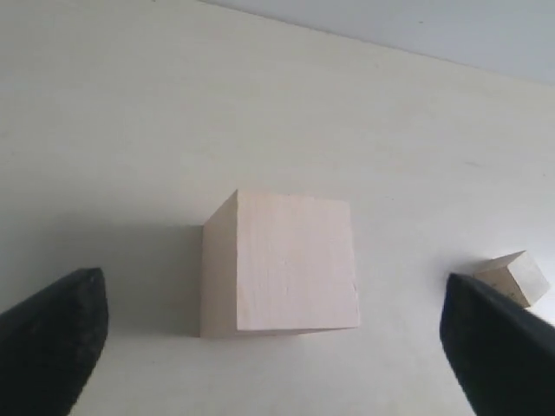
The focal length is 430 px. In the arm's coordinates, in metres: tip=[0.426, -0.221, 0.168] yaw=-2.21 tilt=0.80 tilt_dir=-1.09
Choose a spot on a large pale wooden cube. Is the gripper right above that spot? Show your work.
Large pale wooden cube: at (278, 256)
Going straight down, the gripper lands at: (158, 326)
Gap right in the image ≈ 0.051 m
Gap up in the image ≈ 0.037 m
Image right, in the arm's axes = (cos(yaw), sin(yaw)) = (cos(-2.21), sin(-2.21)) = (-0.597, -0.803)
Image up, in the arm's axes = (-sin(yaw), cos(yaw)) = (0.803, -0.597)
Move = gap right * image right + gap up * image up = 0.051 * (-0.597, -0.803) + 0.037 * (0.803, -0.597) = (-0.001, -0.063) m
Target = tip + move = (0.426, -0.221) + (-0.001, -0.063) = (0.425, -0.284) m
Length of the move = sqrt((-0.001)^2 + (-0.063)^2) = 0.063 m
Lined up (within 0.02 m)? 0.063 >= 0.02, so no
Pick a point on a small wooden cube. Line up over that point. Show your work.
Small wooden cube: at (513, 275)
Going straight down, the gripper lands at: (158, 326)
Gap right in the image ≈ 0.302 m
Gap up in the image ≈ 0.049 m
Image right, in the arm's axes = (cos(yaw), sin(yaw)) = (cos(-2.21), sin(-2.21)) = (-0.597, -0.803)
Image up, in the arm's axes = (-sin(yaw), cos(yaw)) = (0.803, -0.597)
Move = gap right * image right + gap up * image up = 0.302 * (-0.597, -0.803) + 0.049 * (0.803, -0.597) = (-0.141, -0.272) m
Target = tip + move = (0.426, -0.221) + (-0.141, -0.272) = (0.285, -0.493) m
Length of the move = sqrt((-0.141)^2 + (-0.272)^2) = 0.306 m
Lined up to begin with (within 0.02 m)? 0.306 >= 0.02, so no
